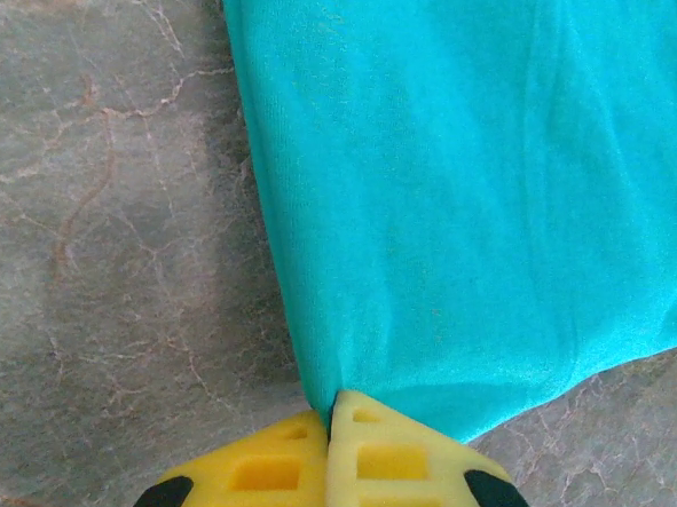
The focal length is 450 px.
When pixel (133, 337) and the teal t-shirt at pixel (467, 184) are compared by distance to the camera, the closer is pixel (133, 337).
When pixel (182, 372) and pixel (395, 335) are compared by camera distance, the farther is pixel (395, 335).
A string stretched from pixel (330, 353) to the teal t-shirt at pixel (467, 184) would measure 7.2 cm.
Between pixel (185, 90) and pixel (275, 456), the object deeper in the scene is pixel (185, 90).
